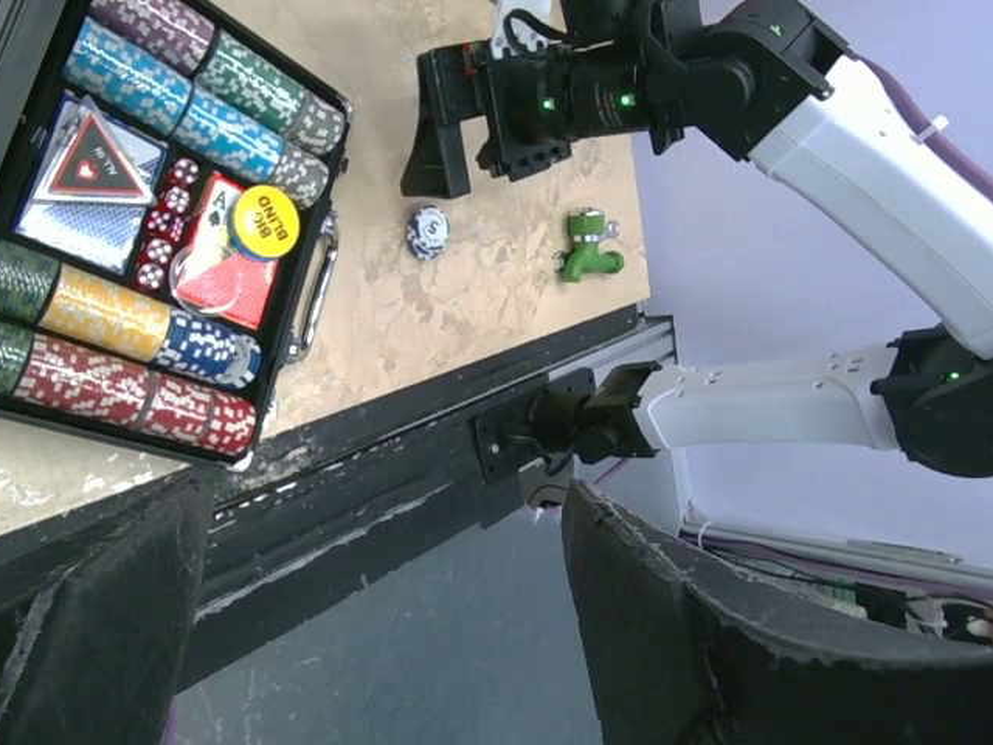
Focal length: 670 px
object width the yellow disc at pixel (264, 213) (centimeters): 4.9
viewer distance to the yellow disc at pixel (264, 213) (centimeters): 46.7
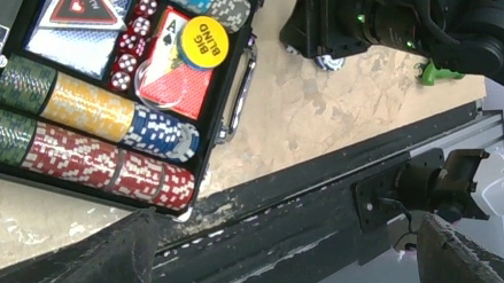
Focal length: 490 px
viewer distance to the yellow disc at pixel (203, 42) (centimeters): 48.0
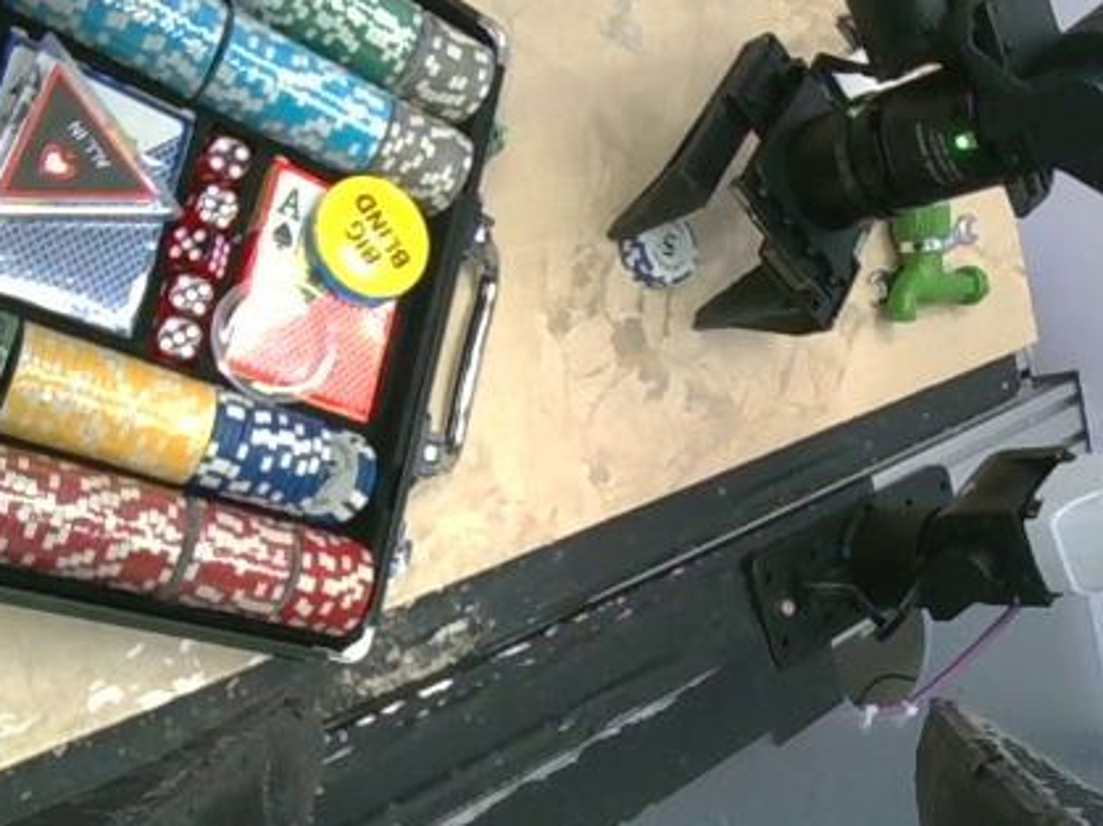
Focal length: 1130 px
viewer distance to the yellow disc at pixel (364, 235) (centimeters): 46.5
